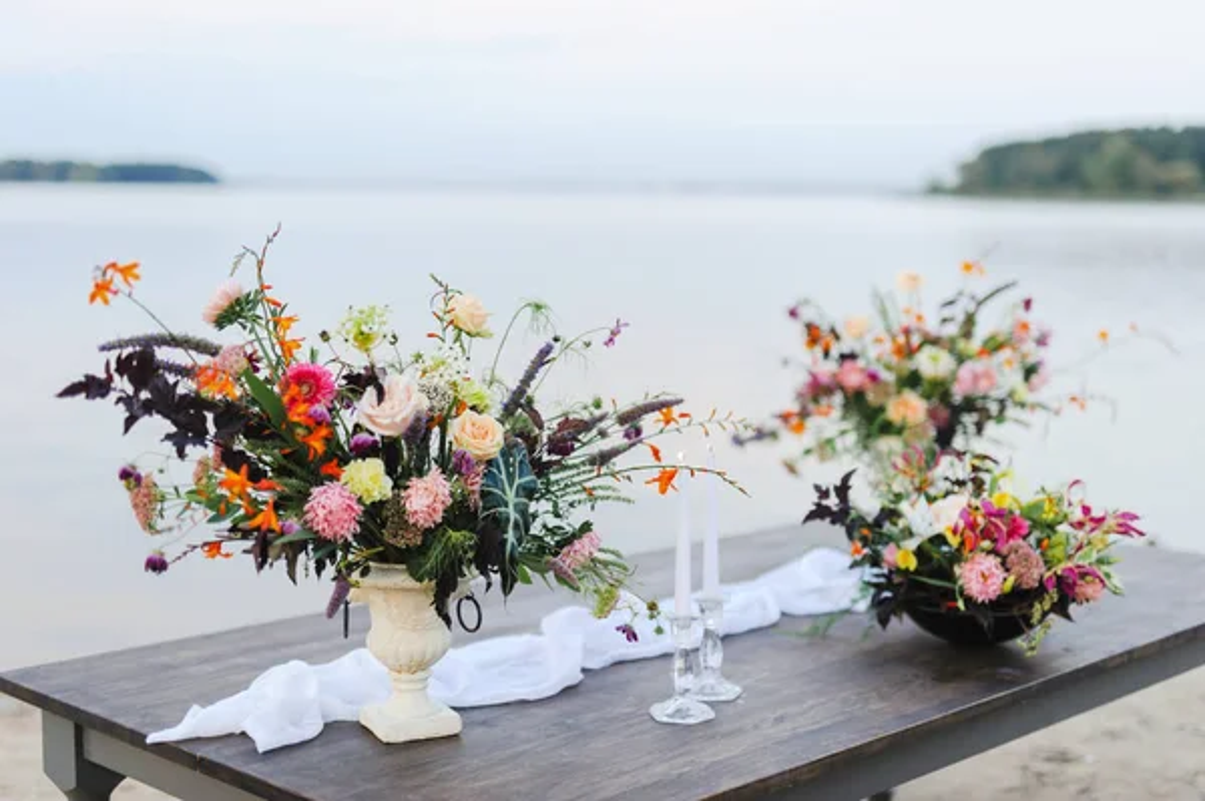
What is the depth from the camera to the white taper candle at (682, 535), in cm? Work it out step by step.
Edges: (683, 471), (682, 617)
Real size across the line of sight ≈ 24.0 cm
Size in pixels = √((683 − 682)² + (617 − 471)²) = 146 px
Focal length ≈ 1690 px
Depth = focal length × real size ÷ size in pixels = 1690 × 24.0 ÷ 146 = 277.8 cm
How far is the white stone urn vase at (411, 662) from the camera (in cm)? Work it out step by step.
Edges: (389, 564), (412, 741)
Real size across the line of sight ≈ 27.8 cm
Size in pixels = √((412 − 389)² + (741 − 564)²) = 178 px
Depth = focal length × real size ÷ size in pixels = 1690 × 27.8 ÷ 178 = 263.9 cm
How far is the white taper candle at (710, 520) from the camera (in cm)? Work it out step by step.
Edges: (710, 445), (710, 595)
Real size across the line of sight ≈ 25.5 cm
Size in pixels = 595 − 445 = 150 px
Depth = focal length × real size ÷ size in pixels = 1690 × 25.5 ÷ 150 = 287.3 cm
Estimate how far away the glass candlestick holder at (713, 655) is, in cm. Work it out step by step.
Edges: (718, 594), (718, 703)
Real size across the line of sight ≈ 18.5 cm
Size in pixels = 703 − 594 = 109 px
Depth = focal length × real size ÷ size in pixels = 1690 × 18.5 ÷ 109 = 286.8 cm
